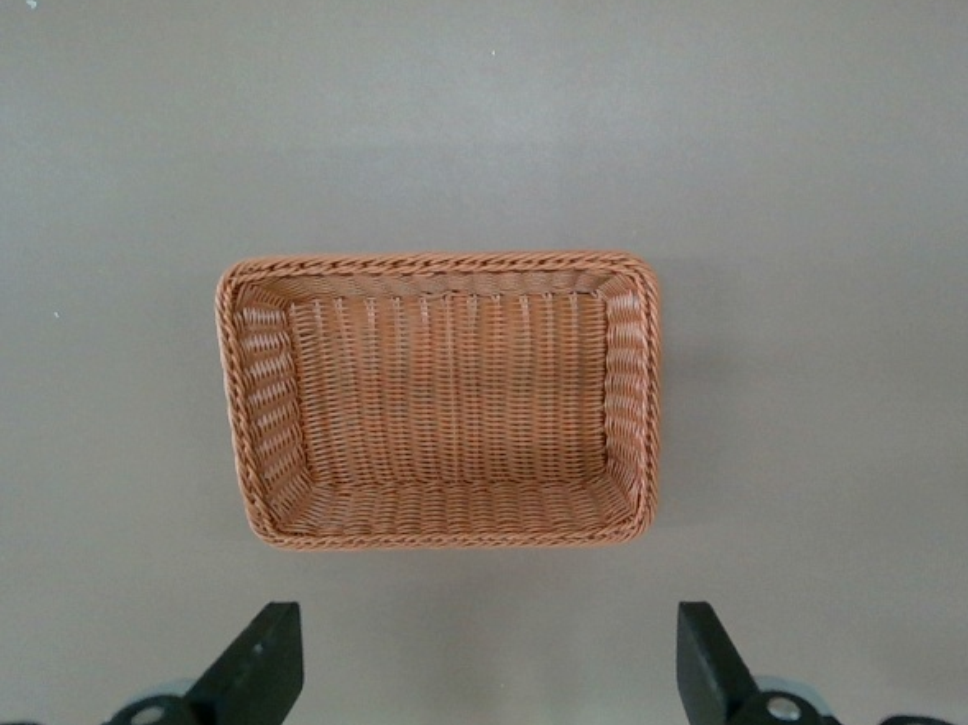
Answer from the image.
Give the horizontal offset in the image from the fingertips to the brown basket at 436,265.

62mm to the left

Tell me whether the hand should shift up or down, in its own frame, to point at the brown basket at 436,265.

Up

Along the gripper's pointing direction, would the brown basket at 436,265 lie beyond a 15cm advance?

Yes

